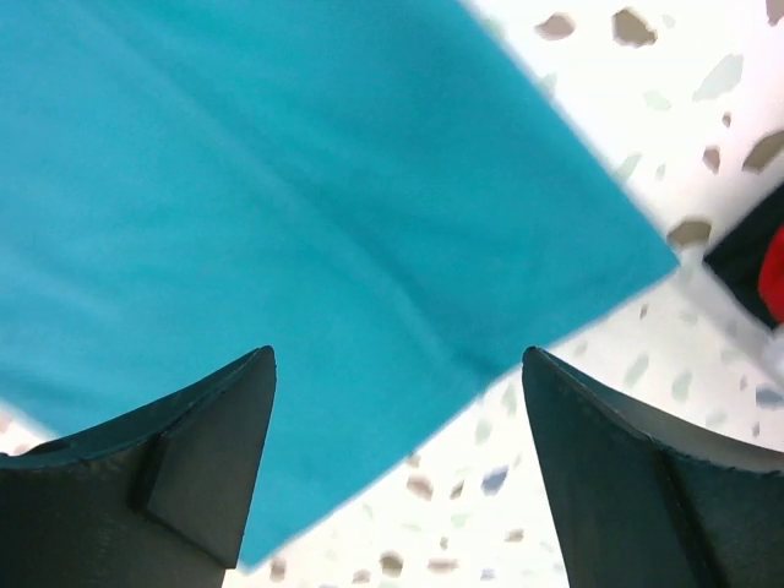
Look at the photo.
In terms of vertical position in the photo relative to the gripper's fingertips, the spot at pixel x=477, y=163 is further up.
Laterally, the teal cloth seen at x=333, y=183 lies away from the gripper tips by 0.03 metres left.
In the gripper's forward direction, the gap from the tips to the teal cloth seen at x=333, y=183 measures 0.10 metres.
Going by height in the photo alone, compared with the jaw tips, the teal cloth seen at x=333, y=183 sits higher.
